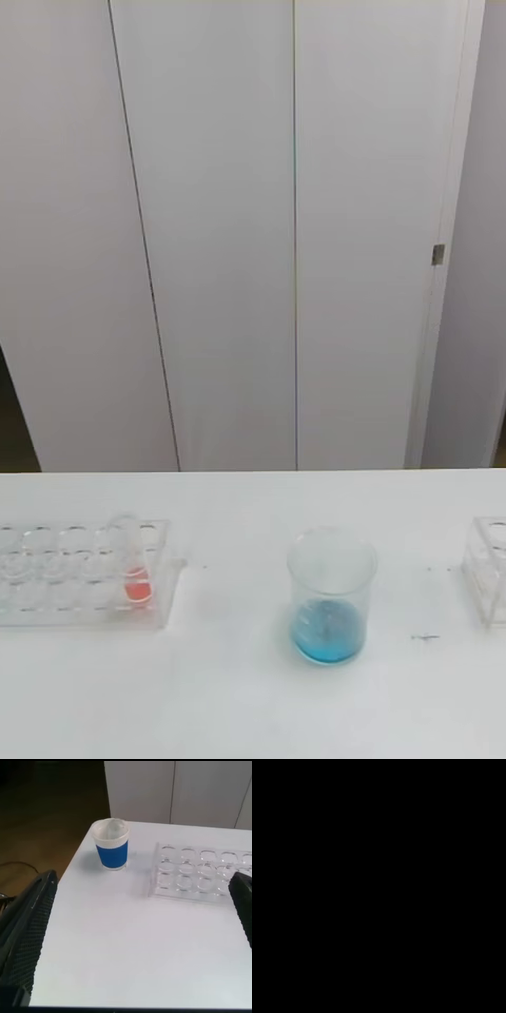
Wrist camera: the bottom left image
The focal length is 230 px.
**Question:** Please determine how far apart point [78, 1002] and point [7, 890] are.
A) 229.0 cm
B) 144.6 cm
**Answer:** B) 144.6 cm

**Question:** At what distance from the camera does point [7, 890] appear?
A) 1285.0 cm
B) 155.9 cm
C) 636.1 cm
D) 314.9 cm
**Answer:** B) 155.9 cm

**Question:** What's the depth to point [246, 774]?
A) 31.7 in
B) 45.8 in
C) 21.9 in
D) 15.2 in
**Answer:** B) 45.8 in

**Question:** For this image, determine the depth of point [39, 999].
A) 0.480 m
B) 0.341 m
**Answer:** B) 0.341 m

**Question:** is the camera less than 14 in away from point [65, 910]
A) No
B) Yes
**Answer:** A) No

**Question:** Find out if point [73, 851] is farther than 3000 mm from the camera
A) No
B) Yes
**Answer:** A) No

